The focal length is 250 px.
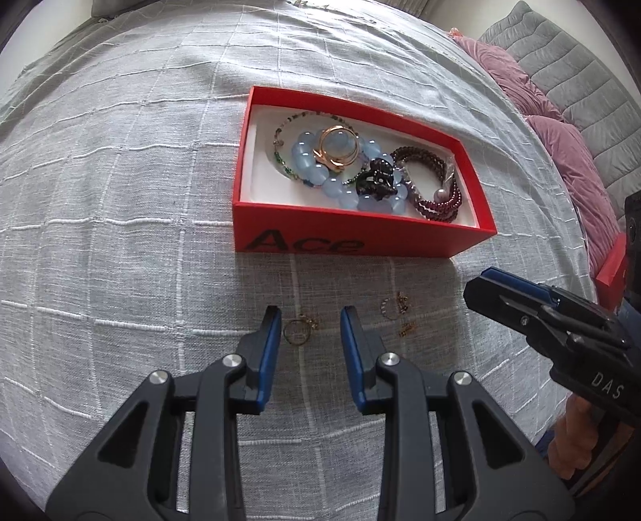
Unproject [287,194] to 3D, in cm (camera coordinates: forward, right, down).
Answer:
(13.0, -1.2, -3.1)

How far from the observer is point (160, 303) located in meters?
0.124

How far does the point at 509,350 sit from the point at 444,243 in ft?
0.503

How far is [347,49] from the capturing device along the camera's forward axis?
0.279m

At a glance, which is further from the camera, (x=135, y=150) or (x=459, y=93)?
(x=459, y=93)

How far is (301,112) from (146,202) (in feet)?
0.406

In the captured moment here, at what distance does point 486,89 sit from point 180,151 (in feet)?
2.516

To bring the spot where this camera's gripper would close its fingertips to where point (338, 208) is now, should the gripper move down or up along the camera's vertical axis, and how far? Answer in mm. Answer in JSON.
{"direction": "up", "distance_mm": 59}

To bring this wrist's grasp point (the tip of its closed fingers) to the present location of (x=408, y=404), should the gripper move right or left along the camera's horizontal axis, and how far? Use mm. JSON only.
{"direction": "right", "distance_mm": 28}

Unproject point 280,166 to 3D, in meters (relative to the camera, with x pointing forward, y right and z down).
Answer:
(0.134, -0.017, -0.049)

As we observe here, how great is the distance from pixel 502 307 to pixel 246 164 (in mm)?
150

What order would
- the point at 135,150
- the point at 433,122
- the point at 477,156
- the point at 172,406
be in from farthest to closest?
1. the point at 477,156
2. the point at 433,122
3. the point at 135,150
4. the point at 172,406

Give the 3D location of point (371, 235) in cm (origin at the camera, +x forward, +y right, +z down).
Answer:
(13.5, 3.4, -1.0)

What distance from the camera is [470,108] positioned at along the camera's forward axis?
0.340 metres

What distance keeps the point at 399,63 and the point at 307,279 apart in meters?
0.403

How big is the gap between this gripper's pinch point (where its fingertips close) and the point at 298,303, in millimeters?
18

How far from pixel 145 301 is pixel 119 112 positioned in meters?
0.197

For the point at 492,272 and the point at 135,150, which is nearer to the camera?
the point at 492,272

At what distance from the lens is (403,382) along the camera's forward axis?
0.216 ft

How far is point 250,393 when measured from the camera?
0.223 ft

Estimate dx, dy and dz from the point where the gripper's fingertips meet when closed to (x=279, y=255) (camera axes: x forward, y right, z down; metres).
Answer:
(0.024, -0.019, -0.033)

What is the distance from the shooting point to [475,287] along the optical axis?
0.107 meters

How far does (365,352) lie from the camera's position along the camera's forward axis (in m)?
0.083

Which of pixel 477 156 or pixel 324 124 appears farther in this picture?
pixel 477 156

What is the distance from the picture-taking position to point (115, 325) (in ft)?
0.371

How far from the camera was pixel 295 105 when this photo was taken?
14.4cm

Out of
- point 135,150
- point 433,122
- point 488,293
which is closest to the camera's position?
point 488,293
